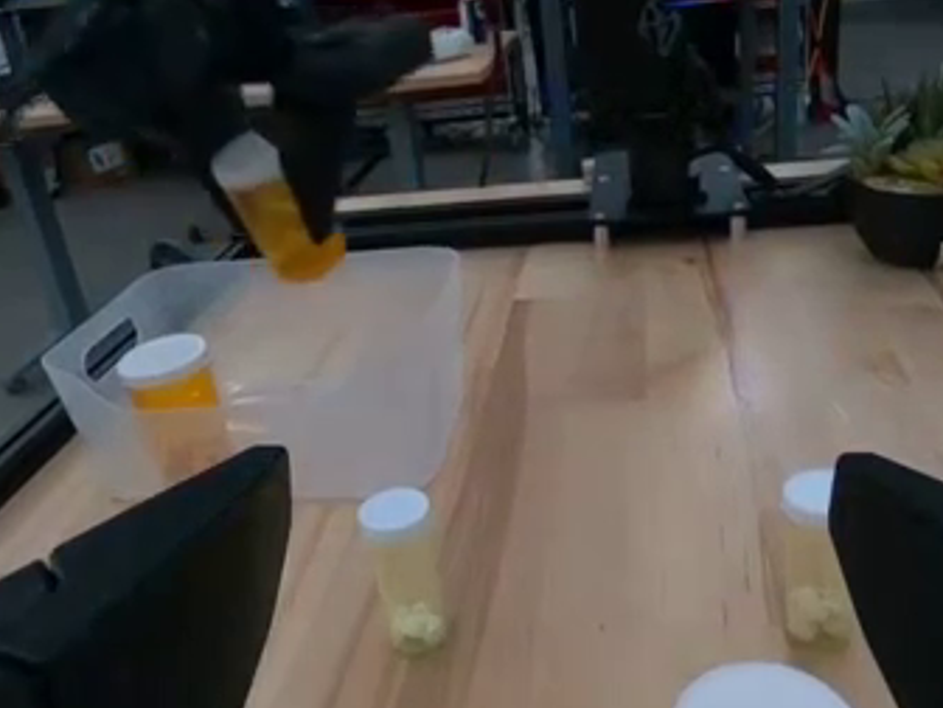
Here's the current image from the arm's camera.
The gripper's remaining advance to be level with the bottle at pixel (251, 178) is 30.6 cm.
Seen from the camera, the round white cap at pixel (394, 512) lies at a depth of 32.7 cm.
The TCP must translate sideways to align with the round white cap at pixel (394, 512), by 4.8 cm left.
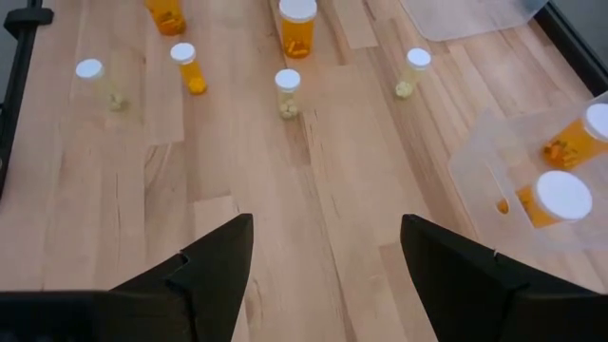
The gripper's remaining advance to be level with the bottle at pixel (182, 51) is 26.7 cm.
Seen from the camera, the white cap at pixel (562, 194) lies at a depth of 26.6 cm.
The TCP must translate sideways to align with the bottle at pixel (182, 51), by 14.3 cm left.
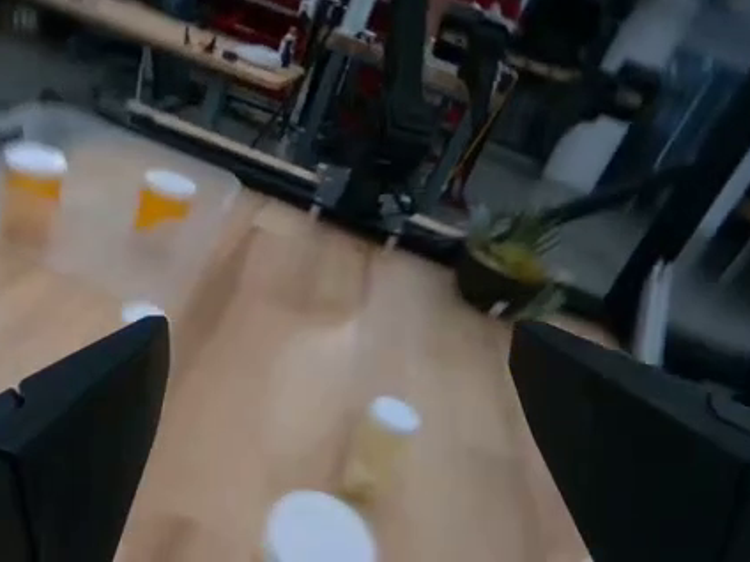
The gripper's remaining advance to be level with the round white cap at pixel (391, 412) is 17.3 cm.
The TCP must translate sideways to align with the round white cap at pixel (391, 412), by 4.3 cm right.
